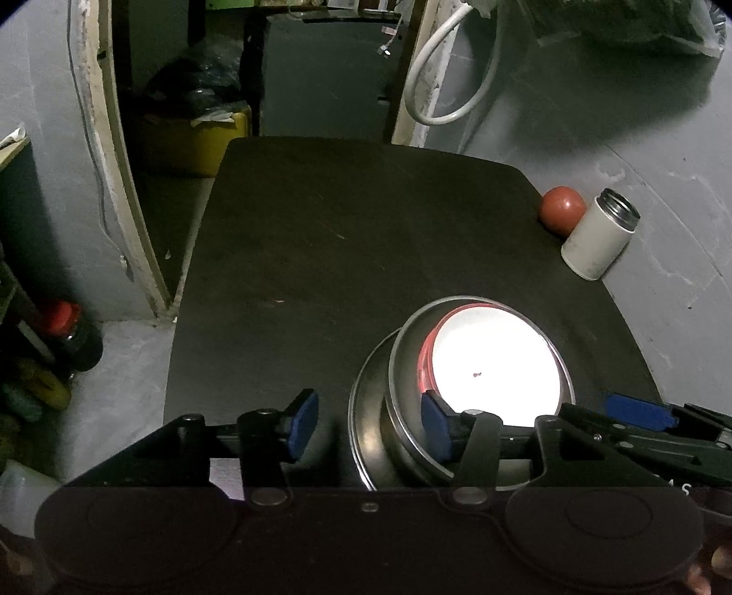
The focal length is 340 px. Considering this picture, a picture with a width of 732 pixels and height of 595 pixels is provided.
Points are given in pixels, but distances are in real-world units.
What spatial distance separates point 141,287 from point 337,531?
3.808 ft

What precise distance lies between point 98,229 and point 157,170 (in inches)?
36.08

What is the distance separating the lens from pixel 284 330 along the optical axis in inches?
10.18

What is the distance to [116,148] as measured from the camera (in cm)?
58.1

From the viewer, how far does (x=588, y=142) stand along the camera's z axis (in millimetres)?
381

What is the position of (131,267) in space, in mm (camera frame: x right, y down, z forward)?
(-736, -139, 856)

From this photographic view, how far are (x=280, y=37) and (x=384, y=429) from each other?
1061mm

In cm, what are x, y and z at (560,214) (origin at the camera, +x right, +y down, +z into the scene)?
(25.0, -12.9, 39.2)

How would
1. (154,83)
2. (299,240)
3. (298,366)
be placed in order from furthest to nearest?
(154,83) > (299,240) > (298,366)

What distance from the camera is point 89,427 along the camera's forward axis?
76.4 centimetres

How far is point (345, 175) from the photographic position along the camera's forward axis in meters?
0.407

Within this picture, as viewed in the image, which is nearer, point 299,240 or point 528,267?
point 299,240

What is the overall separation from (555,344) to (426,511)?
30.3cm

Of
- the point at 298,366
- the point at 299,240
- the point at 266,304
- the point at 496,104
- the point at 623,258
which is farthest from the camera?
the point at 496,104

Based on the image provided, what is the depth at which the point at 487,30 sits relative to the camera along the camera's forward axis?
1.582ft

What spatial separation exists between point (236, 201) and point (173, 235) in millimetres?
1186

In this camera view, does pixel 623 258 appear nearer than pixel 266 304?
No

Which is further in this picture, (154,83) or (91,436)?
(154,83)

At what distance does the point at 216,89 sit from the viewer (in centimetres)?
119.7

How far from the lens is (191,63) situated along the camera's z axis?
1.139 meters

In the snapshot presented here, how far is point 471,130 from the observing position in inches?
27.31

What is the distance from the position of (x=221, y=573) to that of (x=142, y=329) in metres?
1.263

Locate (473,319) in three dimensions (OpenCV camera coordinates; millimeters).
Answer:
(52, 4, 171)
